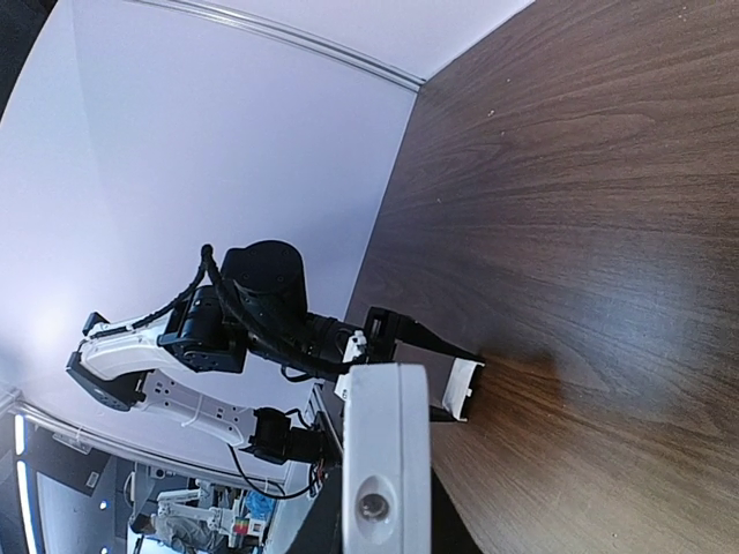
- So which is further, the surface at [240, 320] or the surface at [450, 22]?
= surface at [450, 22]
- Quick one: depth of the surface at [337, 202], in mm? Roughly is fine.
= 820
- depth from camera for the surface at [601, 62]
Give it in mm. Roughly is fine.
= 271
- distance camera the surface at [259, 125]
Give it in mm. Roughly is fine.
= 759
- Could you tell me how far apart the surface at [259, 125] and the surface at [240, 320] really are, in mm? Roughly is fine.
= 591
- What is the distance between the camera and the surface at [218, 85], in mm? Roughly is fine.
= 725
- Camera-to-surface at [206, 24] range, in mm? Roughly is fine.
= 697
